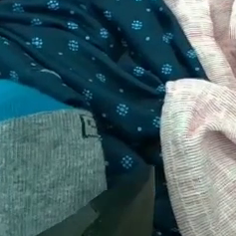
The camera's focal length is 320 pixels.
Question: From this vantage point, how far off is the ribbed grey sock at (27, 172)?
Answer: 10.5 cm.

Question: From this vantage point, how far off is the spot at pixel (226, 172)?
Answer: 11.9 cm.

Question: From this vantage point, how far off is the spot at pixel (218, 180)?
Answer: 11.8 cm.

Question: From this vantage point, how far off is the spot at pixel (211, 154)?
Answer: 11.9 cm.

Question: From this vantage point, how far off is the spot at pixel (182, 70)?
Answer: 14.8 cm.

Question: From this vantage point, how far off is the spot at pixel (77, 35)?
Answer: 14.7 cm.

